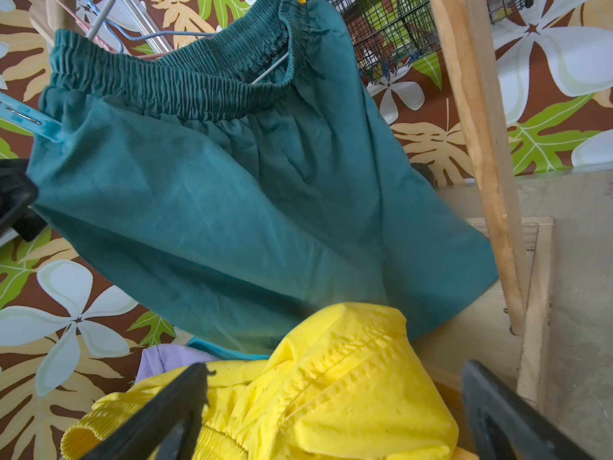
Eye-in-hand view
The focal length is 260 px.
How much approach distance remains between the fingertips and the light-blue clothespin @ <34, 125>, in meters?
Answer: About 0.115 m
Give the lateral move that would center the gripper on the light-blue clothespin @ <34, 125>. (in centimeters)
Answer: 19.8 cm left
